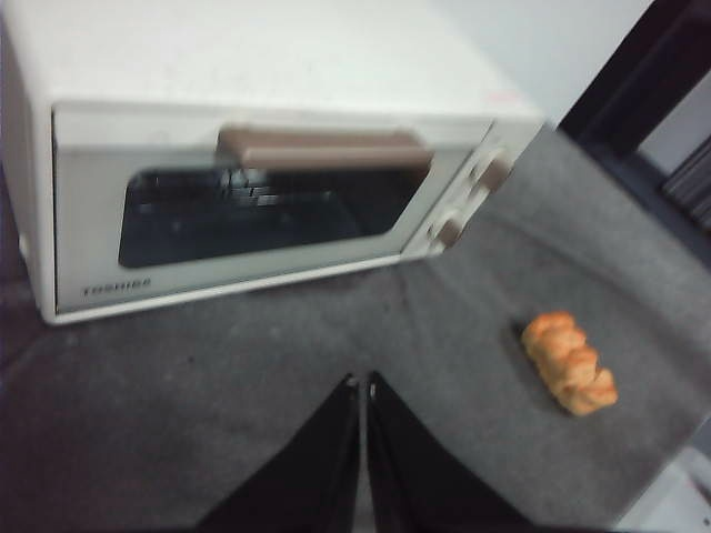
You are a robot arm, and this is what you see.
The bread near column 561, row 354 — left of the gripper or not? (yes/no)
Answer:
No
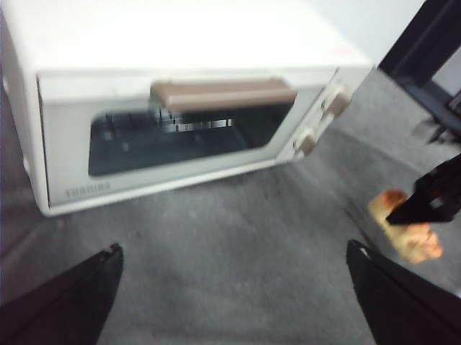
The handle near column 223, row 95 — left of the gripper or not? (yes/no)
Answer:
Yes
